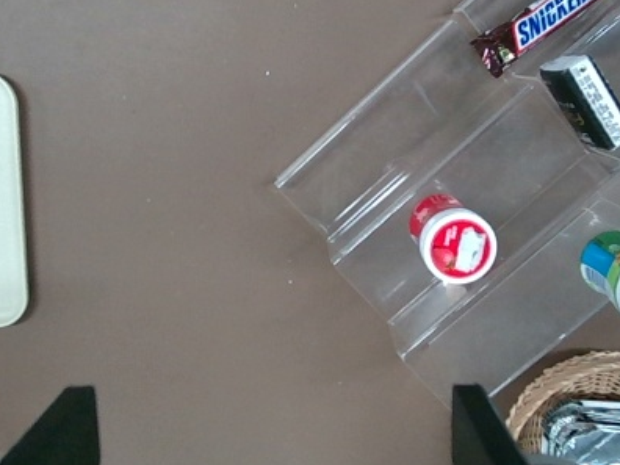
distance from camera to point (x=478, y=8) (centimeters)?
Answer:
55.4 centimeters
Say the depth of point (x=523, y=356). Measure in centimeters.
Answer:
53.6 centimeters
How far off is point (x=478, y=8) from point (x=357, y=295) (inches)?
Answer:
11.9 inches
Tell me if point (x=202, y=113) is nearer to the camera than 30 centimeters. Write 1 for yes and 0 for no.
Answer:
0
